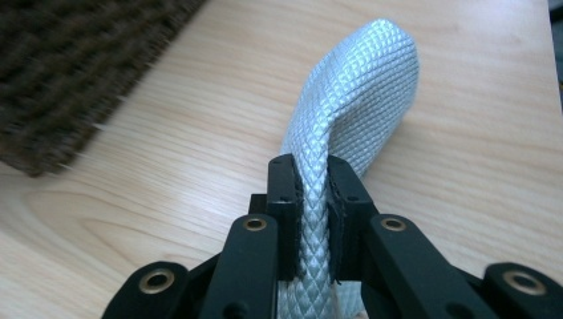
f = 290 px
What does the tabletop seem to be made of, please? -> Light wood or wood laminate
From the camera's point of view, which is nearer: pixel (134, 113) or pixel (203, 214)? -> Pixel (203, 214).
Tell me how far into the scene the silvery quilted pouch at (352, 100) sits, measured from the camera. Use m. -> 0.100 m.
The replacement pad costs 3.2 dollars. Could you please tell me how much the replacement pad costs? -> 3.2 dollars
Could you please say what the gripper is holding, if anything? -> It is holding a pale blue, fabric-like item with a quilted diamond texture.
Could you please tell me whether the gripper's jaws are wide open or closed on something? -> Closed on something
